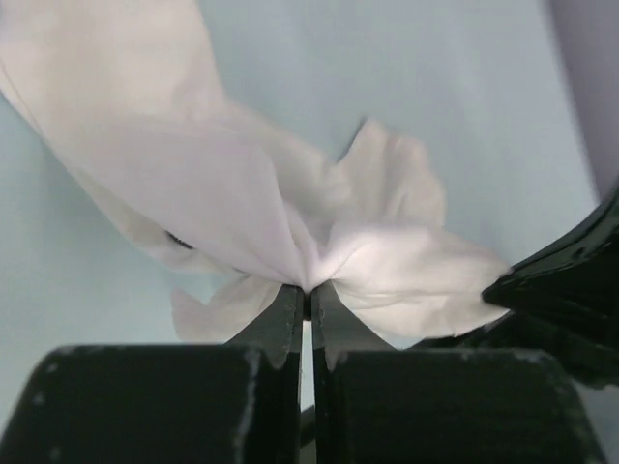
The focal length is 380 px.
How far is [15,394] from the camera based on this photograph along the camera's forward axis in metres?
0.313

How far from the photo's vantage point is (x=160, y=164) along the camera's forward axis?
334mm

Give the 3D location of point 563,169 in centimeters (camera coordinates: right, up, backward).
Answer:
(40.5, 9.9, -59.2)

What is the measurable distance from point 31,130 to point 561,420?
1.302 ft

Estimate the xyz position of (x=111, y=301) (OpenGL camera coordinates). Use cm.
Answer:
(-17.5, -6.2, -34.2)

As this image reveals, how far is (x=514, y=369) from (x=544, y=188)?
2.113 ft

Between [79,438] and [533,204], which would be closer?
[79,438]

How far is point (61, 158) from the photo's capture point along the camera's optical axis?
325 millimetres

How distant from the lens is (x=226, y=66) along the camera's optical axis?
1.270ft

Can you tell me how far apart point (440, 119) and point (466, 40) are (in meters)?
0.130

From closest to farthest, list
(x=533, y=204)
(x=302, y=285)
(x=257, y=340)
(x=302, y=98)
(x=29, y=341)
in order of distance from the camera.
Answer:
(x=257, y=340) → (x=302, y=285) → (x=29, y=341) → (x=302, y=98) → (x=533, y=204)

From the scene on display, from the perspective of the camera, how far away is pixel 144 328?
0.352 metres

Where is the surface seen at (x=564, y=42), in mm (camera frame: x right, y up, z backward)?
(432, 318, -630)

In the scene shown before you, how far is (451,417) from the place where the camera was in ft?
0.103

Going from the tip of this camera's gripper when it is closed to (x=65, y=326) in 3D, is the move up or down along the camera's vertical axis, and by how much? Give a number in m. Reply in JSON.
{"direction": "down", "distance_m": 0.063}

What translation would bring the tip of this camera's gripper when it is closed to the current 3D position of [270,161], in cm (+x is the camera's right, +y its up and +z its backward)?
(-3.5, 8.9, -23.7)

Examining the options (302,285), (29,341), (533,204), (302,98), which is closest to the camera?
(302,285)

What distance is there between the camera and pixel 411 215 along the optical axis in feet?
1.507

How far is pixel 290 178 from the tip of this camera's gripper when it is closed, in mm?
267

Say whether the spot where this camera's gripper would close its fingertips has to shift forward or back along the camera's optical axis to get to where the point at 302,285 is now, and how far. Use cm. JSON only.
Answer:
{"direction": "back", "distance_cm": 2.2}

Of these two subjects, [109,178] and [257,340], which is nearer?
[257,340]

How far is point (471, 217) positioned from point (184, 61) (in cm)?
39.6

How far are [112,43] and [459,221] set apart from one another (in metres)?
0.436

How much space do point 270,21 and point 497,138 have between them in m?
0.346

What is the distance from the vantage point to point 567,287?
0.246 meters

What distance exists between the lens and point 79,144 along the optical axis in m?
0.326

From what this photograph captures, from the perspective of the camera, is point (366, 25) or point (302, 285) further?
point (366, 25)
